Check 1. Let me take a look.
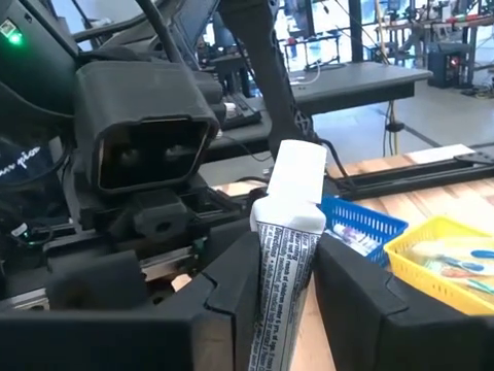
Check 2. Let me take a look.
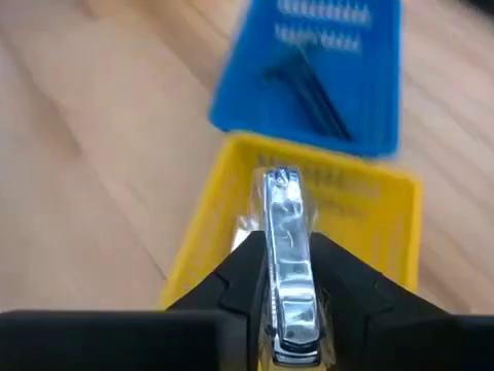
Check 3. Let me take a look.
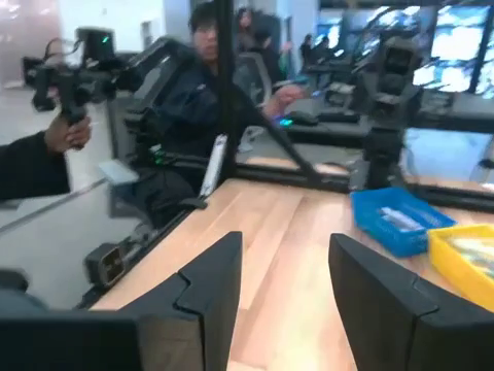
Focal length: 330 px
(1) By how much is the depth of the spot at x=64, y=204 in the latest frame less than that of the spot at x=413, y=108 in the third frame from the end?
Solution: 1.393 m
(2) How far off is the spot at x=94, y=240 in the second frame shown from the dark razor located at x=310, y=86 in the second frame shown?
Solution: 0.203 m
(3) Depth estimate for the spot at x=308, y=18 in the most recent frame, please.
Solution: 3.595 m
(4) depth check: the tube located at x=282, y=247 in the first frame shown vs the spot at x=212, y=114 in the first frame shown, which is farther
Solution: the spot at x=212, y=114 in the first frame shown
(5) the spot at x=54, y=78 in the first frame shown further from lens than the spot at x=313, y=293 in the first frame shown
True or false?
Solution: false
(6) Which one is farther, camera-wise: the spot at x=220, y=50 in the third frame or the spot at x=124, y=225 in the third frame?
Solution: the spot at x=124, y=225 in the third frame
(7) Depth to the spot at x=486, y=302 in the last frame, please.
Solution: 0.406 m
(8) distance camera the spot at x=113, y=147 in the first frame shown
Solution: 0.135 m
